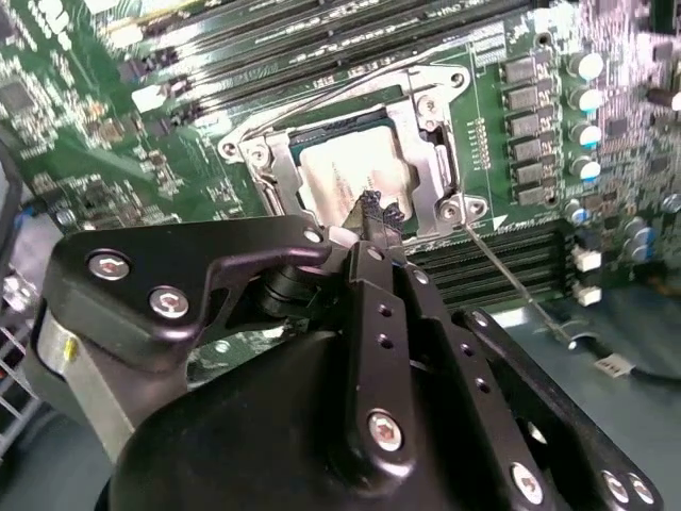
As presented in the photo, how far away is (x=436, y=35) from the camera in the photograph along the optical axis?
0.15m

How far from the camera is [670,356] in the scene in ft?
0.56

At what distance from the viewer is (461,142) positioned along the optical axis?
171 millimetres

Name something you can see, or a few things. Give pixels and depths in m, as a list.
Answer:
- dull silver cpu cover [432, 160]: 0.161 m

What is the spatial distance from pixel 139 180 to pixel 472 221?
149 mm

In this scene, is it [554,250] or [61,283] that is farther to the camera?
[554,250]

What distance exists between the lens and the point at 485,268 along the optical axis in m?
0.20

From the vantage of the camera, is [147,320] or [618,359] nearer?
[147,320]

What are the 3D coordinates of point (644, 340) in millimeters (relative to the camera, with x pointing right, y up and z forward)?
(132, -37, 180)

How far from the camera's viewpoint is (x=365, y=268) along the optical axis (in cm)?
10.9

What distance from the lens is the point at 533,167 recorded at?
16.9 centimetres

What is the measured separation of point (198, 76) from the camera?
0.16 m

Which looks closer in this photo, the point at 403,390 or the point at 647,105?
the point at 403,390

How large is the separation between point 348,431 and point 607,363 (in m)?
0.17

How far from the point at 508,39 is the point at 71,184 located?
0.19 metres

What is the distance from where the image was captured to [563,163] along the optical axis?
0.572 feet

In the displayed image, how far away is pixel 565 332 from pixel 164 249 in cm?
18.4

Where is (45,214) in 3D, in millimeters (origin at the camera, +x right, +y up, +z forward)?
(-148, 20, 210)
